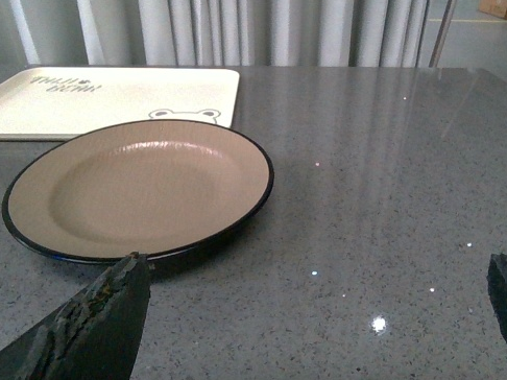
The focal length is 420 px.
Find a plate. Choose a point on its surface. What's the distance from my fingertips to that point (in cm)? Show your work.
Where the fingertips would meet: at (308, 265), depth ≈ 10.0 cm
Plate: at (155, 188), depth ≈ 40.6 cm
Ahead = object depth − fingertip depth = 40.6 − 10.0 = 30.6 cm
Right of the fingertips ≈ -12.5 cm
Down from the fingertips ≈ -0.7 cm
Distance = √(ahead² + right² + down²) = √(30.6² + (-12.5)² + (-0.7)²) = 33.1 cm
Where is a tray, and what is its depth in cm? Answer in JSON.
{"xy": [44, 103], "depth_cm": 62.8}
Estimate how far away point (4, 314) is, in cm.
29.1
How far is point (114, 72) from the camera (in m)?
0.754
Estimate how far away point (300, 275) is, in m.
0.329
